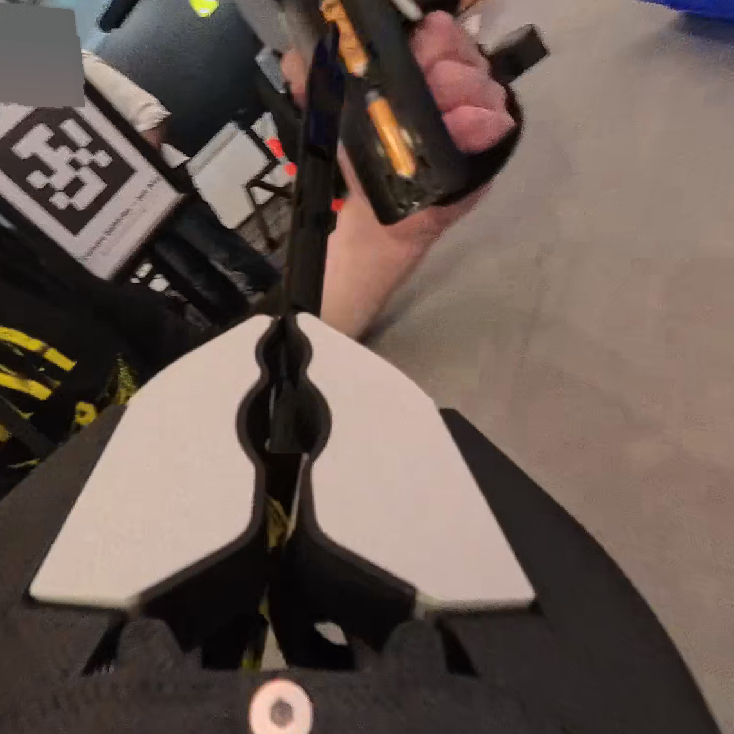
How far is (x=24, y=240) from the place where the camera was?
0.36m

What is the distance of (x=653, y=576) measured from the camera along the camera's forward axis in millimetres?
198

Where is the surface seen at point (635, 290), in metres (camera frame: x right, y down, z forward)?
(0.134, -0.040, 0.295)

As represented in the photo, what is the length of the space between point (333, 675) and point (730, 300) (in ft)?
0.87

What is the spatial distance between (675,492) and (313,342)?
16.6 cm

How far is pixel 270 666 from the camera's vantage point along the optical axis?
0.26 metres

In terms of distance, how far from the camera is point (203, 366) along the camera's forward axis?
0.10m

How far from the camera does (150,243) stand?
75.6 cm

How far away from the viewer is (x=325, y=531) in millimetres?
72

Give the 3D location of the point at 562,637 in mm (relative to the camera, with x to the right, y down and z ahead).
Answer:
(22, 31, 66)

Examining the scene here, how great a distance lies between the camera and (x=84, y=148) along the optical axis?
0.69 m

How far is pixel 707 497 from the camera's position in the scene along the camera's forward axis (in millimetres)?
206

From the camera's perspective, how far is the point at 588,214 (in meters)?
0.37

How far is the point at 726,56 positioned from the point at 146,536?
0.48 m

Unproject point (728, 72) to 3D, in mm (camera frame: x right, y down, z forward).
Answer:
(228, -193, 379)
